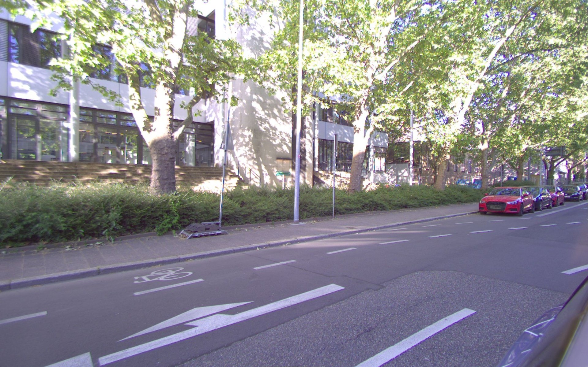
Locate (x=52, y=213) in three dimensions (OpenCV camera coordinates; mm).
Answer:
(-5022, 679, 6419)

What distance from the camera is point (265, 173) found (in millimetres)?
19706

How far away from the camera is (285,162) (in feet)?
68.2

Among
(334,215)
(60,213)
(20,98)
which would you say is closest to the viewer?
(60,213)

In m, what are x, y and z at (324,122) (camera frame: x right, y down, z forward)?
(3.43, -5.52, 30.08)

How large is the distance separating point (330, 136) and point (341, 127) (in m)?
1.94

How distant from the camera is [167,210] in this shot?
26.3ft

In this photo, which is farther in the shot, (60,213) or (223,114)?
(223,114)

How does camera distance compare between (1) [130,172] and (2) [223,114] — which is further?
(2) [223,114]

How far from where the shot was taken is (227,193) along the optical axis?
35.1 feet

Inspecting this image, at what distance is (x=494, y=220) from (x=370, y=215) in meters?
5.08

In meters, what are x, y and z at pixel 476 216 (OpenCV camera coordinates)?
(8.67, 1.63, 14.13)

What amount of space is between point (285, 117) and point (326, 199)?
9.72 meters

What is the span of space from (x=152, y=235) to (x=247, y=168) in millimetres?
11647

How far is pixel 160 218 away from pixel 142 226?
46cm

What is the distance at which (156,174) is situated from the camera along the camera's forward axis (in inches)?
334

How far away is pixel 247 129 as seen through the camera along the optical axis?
1909cm

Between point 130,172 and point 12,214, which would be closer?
point 12,214

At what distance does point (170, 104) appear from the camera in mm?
8520

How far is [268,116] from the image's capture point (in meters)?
19.8

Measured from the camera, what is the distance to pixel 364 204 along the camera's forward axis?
44.2 ft

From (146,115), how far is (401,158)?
37.5 meters

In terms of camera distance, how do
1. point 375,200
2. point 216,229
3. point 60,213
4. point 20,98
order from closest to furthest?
point 60,213 → point 216,229 → point 375,200 → point 20,98
